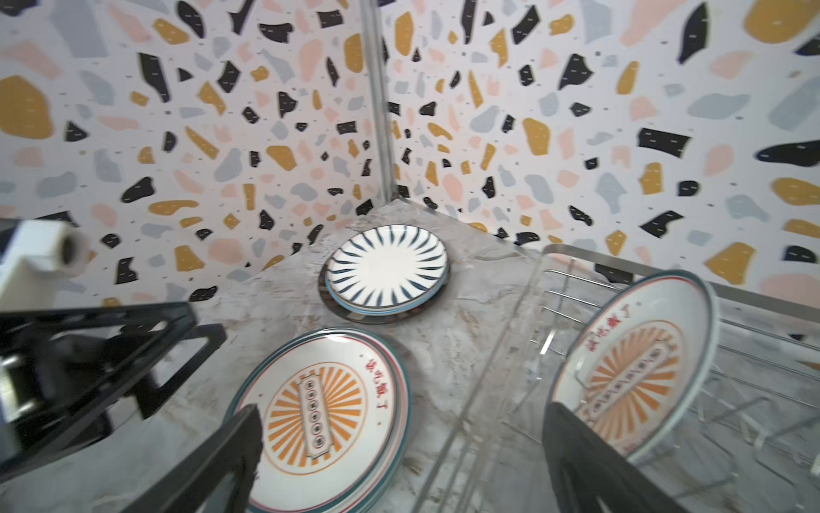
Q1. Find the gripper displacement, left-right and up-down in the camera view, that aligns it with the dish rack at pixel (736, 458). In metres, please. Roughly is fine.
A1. right by 0.32, down by 0.19

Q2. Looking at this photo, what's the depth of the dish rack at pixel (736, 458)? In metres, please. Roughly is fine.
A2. 0.27

